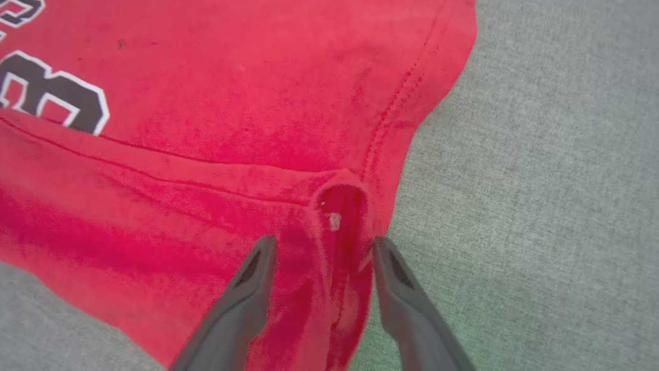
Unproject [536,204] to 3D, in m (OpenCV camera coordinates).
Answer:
(0.089, 0.008, 0.133)

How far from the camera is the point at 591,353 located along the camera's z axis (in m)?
0.12

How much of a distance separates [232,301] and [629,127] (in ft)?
0.61

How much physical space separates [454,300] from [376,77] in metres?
0.10

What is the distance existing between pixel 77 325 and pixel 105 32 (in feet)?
0.47

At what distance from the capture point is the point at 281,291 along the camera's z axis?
119mm

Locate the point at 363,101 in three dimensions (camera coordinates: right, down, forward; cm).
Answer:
(1.4, -3.5, 12.8)

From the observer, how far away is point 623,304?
0.402 ft

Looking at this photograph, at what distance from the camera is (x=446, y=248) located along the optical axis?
0.421 feet

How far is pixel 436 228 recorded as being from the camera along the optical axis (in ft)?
0.43

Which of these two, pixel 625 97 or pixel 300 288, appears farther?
pixel 625 97

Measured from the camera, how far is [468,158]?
0.453 feet

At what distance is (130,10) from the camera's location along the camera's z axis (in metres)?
0.15

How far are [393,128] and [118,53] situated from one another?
0.14 metres

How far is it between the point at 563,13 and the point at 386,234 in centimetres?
15.4

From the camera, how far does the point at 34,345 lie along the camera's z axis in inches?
4.96

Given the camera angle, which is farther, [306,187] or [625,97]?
[625,97]

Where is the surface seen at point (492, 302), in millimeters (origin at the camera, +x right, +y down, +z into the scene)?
(65, 47, 123)

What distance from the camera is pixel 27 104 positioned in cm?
14.4

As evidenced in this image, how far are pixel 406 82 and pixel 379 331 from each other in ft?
0.33
